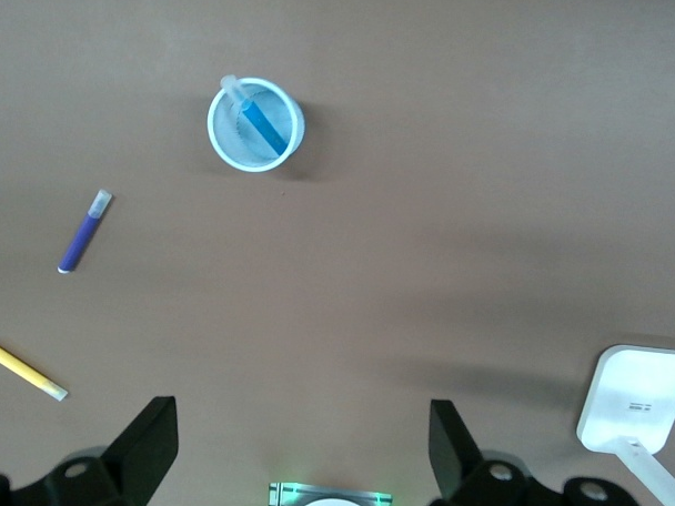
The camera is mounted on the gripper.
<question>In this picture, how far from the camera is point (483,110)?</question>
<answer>19.8 inches</answer>
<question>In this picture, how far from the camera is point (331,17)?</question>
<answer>18.9 inches</answer>
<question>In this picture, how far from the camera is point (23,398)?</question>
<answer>25.7 inches</answer>
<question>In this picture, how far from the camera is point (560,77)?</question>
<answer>19.3 inches</answer>
